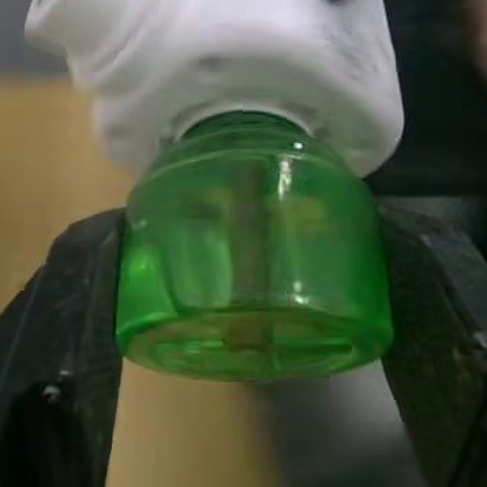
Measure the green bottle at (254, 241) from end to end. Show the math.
Real span ≈ 4.3 cm
Endpoints: (254, 113), (254, 378)
Span in pixels = 378 − 113 = 265 px
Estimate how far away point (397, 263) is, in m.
0.078
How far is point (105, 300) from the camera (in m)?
0.074
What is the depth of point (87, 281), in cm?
7.0
